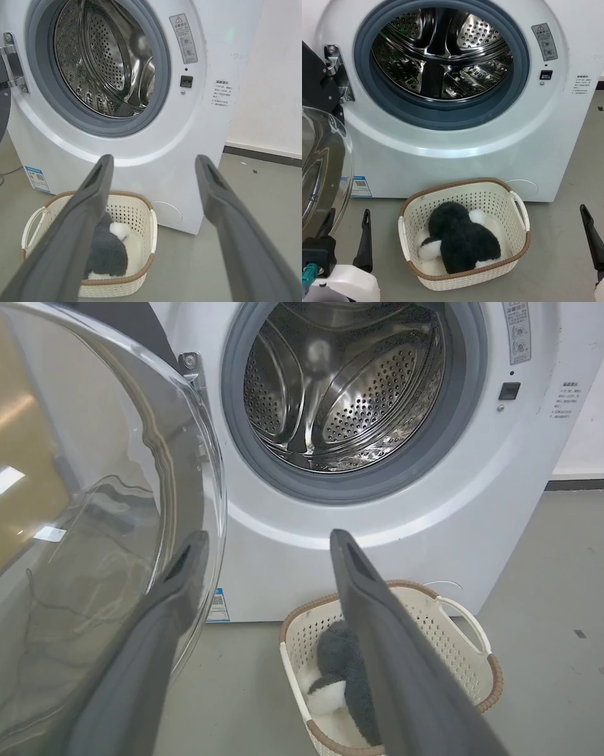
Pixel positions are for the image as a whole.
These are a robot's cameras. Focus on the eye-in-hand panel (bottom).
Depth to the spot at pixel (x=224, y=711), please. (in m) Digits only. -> 0.553
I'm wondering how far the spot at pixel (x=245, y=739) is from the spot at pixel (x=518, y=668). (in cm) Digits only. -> 53.0
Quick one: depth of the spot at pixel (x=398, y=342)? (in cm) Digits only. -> 68.1
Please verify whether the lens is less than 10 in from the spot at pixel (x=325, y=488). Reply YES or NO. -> NO
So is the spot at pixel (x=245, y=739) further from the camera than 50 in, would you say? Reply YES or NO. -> NO
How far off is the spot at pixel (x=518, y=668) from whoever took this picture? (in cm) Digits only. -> 61.8
